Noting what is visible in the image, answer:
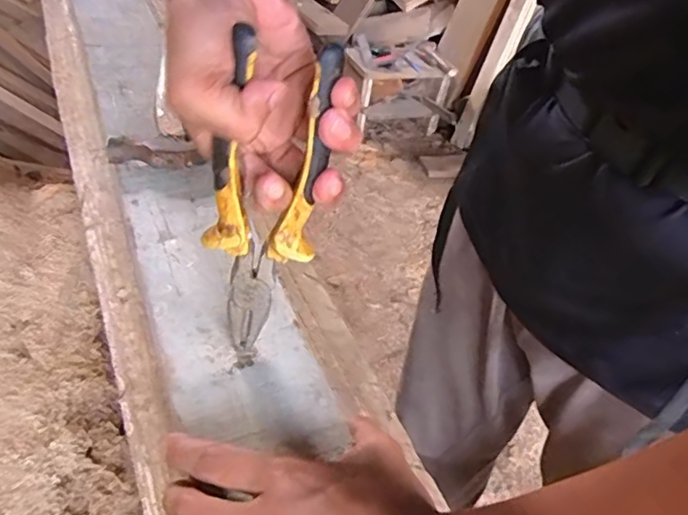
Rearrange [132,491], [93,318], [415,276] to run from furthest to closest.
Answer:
[415,276] > [93,318] > [132,491]

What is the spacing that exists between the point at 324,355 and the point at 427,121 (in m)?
2.03

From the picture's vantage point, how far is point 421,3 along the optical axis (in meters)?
2.47

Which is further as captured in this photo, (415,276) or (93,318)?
(415,276)

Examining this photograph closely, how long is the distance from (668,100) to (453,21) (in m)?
2.29

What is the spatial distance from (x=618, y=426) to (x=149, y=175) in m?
0.45

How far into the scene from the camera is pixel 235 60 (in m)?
0.27

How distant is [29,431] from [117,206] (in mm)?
213

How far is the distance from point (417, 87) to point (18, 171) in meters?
1.53

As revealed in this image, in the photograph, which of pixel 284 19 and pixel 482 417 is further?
pixel 482 417

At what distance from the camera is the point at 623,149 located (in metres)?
0.30

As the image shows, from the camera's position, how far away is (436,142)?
2354 millimetres

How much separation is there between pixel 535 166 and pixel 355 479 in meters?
0.22

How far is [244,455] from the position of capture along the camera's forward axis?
295 mm

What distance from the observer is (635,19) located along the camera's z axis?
9.26 inches

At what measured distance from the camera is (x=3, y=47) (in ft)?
4.97

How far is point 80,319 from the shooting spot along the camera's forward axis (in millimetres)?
603

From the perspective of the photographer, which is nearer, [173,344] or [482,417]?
[173,344]

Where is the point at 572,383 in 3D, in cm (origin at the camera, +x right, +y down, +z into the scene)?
(19.7, 10.7, 48.2)

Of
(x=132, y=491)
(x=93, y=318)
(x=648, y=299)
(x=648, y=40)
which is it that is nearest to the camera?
(x=648, y=40)

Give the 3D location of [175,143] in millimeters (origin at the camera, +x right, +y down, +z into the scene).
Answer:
(-152, -103, 486)

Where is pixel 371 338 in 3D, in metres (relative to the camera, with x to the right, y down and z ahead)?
(0.073, 0.217, 1.501)

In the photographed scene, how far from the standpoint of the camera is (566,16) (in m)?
0.29
